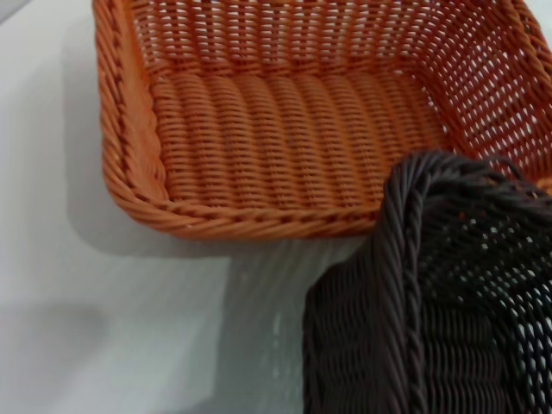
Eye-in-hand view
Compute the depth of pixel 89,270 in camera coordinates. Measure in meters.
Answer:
0.354
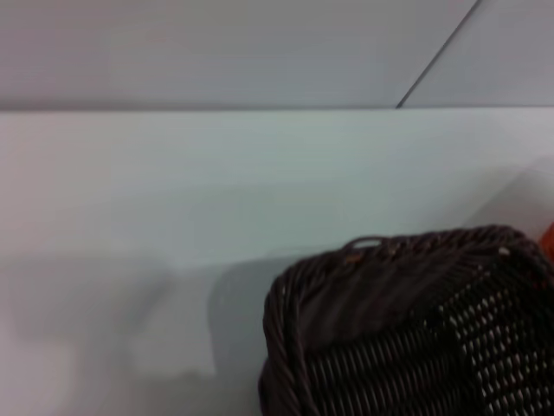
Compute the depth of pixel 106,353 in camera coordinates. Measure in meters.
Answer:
0.382
